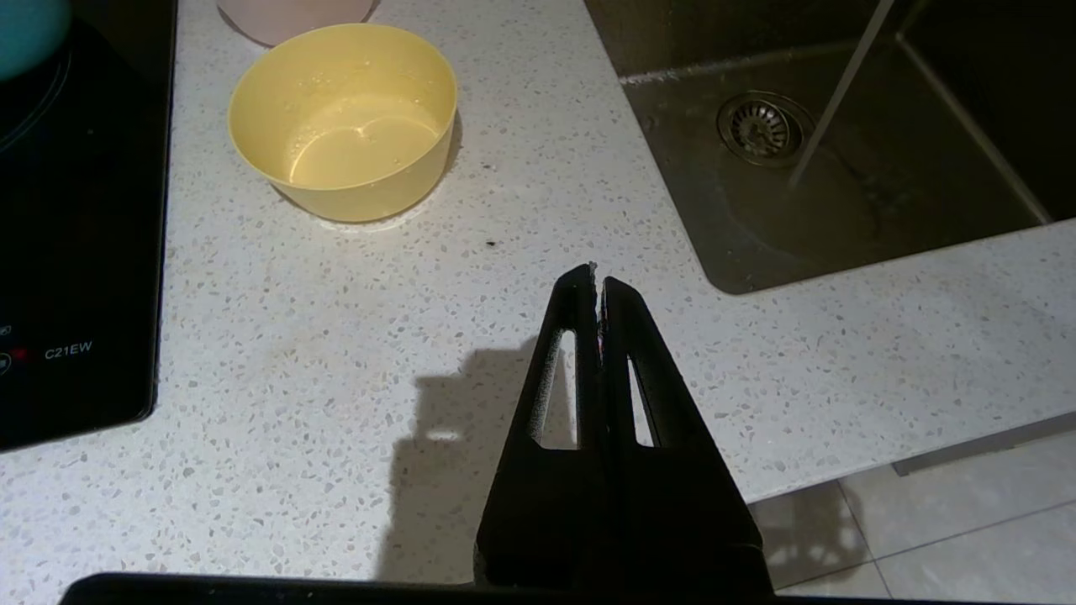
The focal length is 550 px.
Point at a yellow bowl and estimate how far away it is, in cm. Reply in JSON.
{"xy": [341, 110], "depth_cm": 36.1}
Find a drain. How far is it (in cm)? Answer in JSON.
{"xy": [763, 124], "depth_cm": 63.7}
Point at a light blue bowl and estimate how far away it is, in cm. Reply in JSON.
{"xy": [31, 39], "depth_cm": 34.5}
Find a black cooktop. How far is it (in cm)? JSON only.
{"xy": [84, 107], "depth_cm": 35.9}
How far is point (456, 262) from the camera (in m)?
0.320
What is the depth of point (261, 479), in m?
0.265
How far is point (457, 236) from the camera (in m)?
0.328
